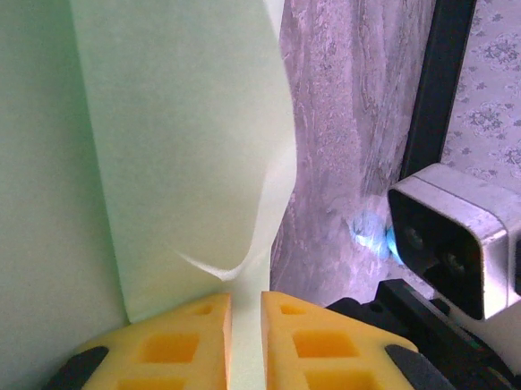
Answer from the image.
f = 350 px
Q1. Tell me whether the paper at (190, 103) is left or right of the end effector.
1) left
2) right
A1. 1) left

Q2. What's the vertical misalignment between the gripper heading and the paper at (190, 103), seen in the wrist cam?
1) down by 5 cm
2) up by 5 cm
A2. 2) up by 5 cm

